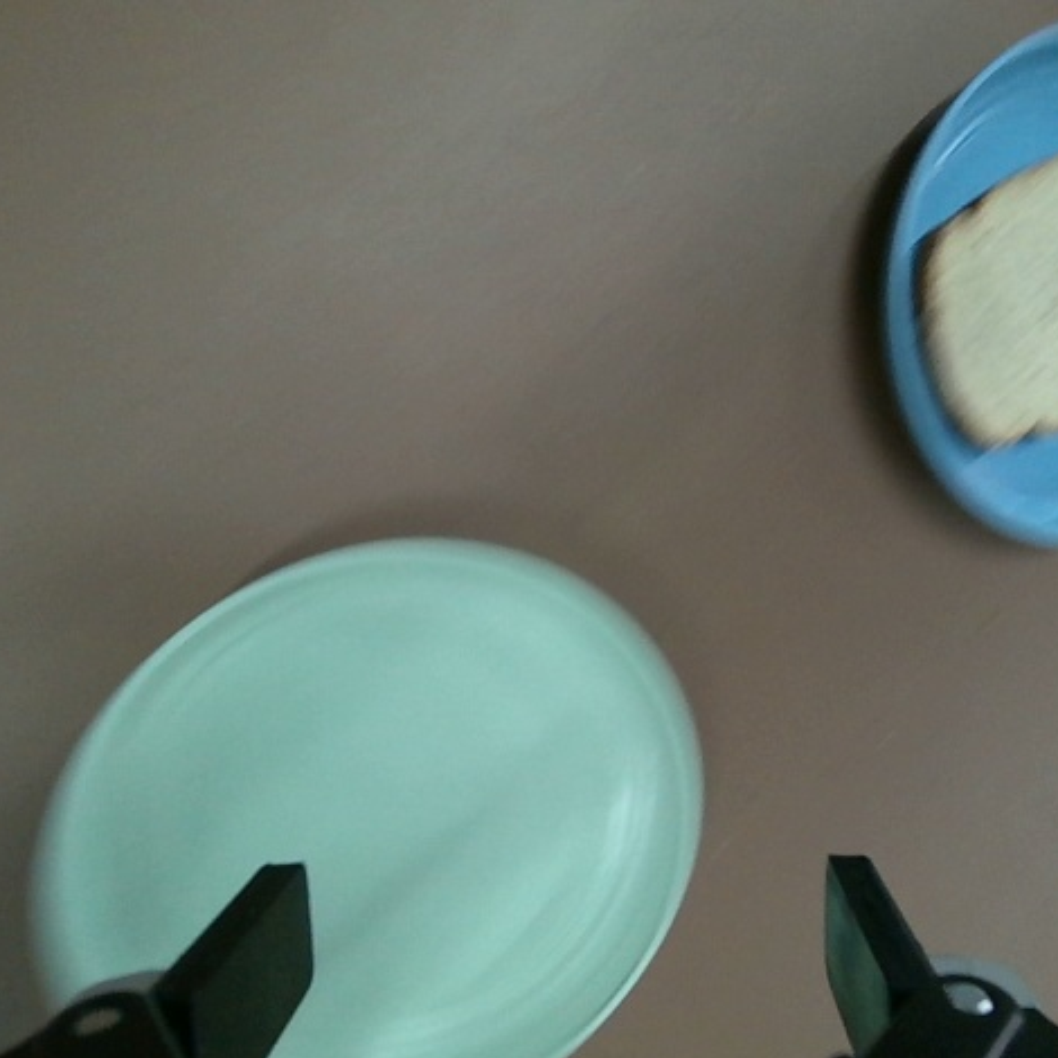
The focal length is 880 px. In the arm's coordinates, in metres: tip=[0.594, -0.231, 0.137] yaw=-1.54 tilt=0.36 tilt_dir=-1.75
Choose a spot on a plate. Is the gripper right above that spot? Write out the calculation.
Plate: at (433, 721)
Spot straight below the gripper: (453, 671)
Error right in the picture ≈ -0.008 m
Error up in the picture ≈ -0.017 m
Picture right, in the arm's axes = (cos(yaw), sin(yaw)) = (cos(-1.54), sin(-1.54)) = (0.031, -1.000)
Picture up, in the arm's axes = (-sin(yaw), cos(yaw)) = (1.000, 0.031)
Move = error right × picture right + error up × picture up = -0.008 × (0.031, -1.000) + (-0.017) × (1.000, 0.031) = (-0.017, 0.007) m
Goal = tip + move = (0.594, -0.231) + (-0.017, 0.007) = (0.577, -0.224) m
Distance to move = √((-0.017)² + 0.007²) = 0.018 m
Lined up (within 0.02 m)? 0.018 < 0.02, so yes
